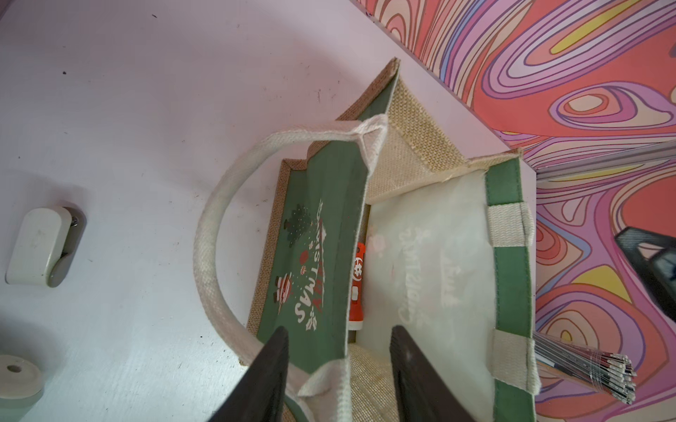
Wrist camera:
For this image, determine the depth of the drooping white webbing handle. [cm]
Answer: 14.0 centimeters
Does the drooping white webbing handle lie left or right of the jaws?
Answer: right
